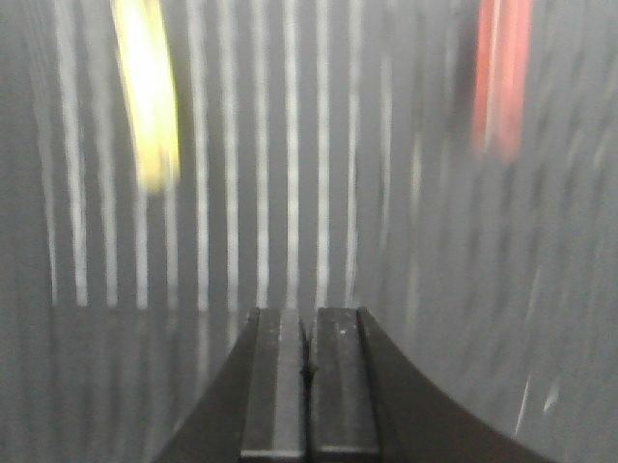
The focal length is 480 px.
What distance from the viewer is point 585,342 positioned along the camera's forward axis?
0.267 m

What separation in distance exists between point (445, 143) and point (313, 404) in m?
0.202

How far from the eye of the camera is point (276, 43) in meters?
0.246

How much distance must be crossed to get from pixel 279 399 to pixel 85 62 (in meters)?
0.231

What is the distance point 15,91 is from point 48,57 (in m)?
0.025

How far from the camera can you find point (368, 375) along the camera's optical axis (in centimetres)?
8.4

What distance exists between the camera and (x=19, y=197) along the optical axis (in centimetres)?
25.6

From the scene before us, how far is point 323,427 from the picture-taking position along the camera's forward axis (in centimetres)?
7.3

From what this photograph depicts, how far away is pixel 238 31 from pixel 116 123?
8.0 centimetres

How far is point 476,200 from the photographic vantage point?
25.6 cm

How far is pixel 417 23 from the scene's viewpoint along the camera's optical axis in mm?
244

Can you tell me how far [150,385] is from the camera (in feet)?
0.876

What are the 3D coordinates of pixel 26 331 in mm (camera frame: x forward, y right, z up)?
(263, -154, -63)

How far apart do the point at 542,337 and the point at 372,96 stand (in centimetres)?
16.2

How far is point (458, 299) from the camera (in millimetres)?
263

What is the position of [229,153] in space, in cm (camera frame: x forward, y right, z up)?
(25.2, -4.2, 3.3)

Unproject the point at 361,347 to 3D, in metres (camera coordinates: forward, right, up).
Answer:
(0.093, 0.010, -0.026)

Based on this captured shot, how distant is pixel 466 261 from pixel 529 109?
0.086 metres
